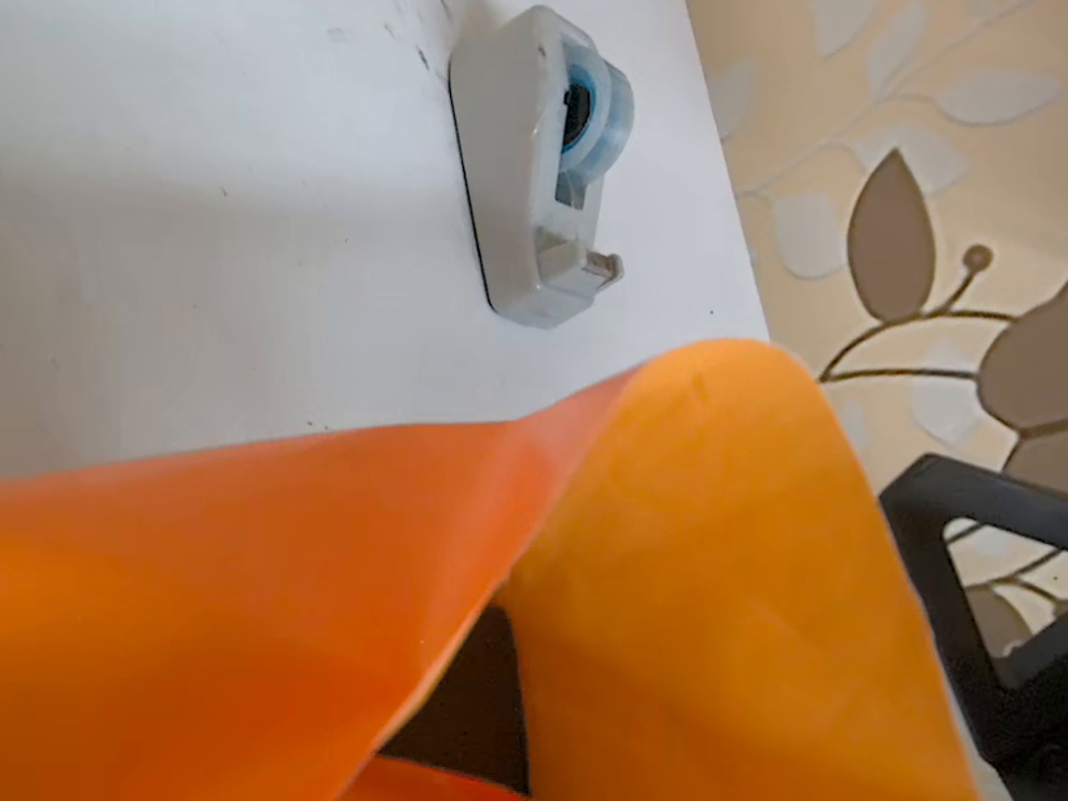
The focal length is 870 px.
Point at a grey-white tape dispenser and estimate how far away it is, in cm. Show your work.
Pixel: (536, 166)
Edge pixels: (465, 179), (620, 154)
Apparent size = sqrt((620 - 465)^2 + (179 - 154)^2) = 157 px
Real size ≈ 6.7 cm
Distance from the camera = focal length * real size / apparent size = 870 * 6.7 / 157 = 37.1 cm
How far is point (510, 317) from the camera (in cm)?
38.6
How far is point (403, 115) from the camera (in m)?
0.363
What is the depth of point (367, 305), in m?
0.324
